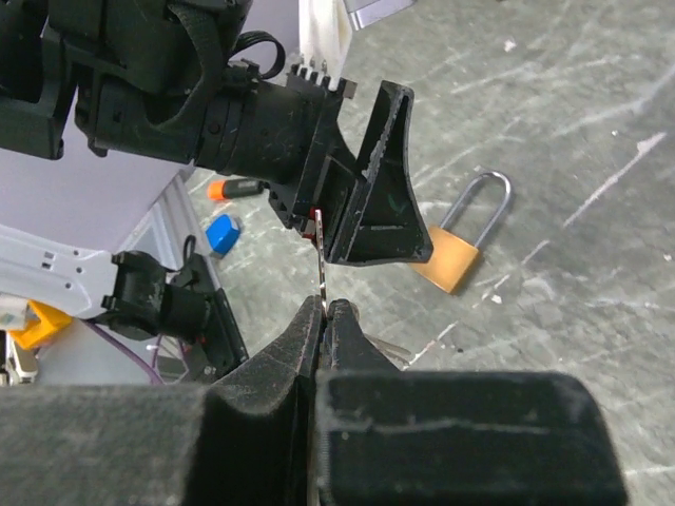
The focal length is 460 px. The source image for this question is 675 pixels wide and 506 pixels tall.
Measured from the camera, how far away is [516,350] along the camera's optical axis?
35.2 cm

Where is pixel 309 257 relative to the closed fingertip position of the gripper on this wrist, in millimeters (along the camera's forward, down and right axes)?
(377, -13, -29)

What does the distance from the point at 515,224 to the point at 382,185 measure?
17.8cm

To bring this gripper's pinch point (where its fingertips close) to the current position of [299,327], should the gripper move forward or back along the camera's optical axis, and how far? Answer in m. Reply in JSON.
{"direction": "back", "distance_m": 0.036}

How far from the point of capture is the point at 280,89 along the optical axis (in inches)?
10.07

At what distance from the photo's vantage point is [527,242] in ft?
1.226

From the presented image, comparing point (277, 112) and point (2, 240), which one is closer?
point (277, 112)

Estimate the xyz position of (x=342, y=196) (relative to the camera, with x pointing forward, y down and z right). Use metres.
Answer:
(0.252, -0.031, 0.003)

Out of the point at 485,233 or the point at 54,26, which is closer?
the point at 54,26

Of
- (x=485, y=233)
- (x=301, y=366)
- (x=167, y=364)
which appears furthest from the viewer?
(x=167, y=364)

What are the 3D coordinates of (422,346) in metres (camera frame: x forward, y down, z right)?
(0.402, 0.082, 0.075)

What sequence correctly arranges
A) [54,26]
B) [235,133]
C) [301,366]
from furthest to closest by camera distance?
[235,133] → [54,26] → [301,366]

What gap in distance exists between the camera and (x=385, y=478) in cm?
2.9

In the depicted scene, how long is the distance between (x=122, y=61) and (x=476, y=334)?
311 millimetres

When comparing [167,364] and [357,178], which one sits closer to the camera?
[357,178]

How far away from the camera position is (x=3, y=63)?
0.193 meters

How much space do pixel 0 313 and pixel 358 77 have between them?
0.722 meters

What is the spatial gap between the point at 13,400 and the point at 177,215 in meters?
0.747

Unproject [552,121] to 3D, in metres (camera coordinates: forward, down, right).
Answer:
(0.395, -0.115, 0.189)

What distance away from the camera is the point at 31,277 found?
0.429 meters

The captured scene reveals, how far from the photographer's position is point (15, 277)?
42.1cm

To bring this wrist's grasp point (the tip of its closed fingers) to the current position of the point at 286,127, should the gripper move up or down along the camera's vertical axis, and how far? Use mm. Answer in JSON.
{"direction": "up", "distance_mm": 87}

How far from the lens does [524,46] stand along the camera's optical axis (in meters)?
0.439

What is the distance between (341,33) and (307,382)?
0.208m

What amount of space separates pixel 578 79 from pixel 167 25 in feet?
1.173

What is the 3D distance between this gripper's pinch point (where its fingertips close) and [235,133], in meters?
0.134

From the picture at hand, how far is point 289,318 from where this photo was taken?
0.514m
